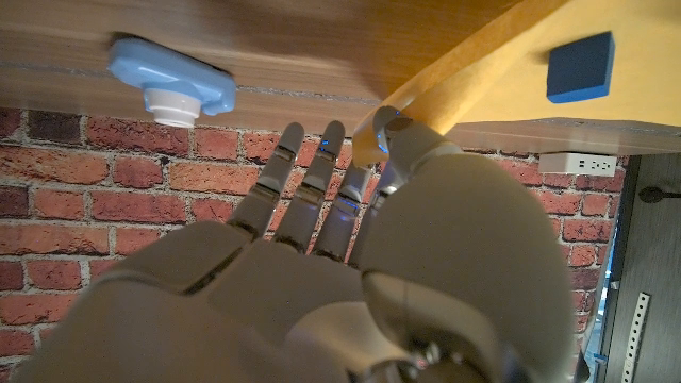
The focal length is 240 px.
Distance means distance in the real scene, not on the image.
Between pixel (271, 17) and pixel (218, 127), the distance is 43.1 cm.
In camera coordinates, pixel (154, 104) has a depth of 18.7 cm.
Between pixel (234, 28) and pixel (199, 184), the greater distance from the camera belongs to pixel (199, 184).
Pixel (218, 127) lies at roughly 49.9 cm from the camera.
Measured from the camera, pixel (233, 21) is 14.1 cm away.
